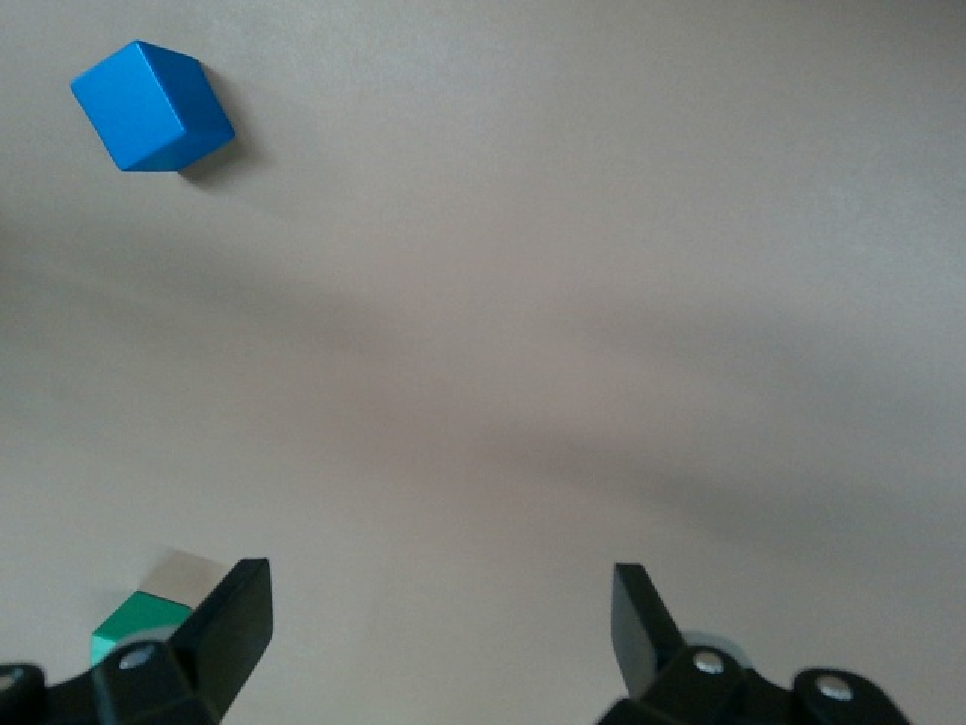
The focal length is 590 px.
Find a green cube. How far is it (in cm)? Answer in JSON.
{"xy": [144, 623], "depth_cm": 45.4}
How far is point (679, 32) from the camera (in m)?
0.312
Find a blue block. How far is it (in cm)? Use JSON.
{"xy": [153, 106], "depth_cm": 30.7}
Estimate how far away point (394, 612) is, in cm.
45.6
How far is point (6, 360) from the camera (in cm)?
42.4
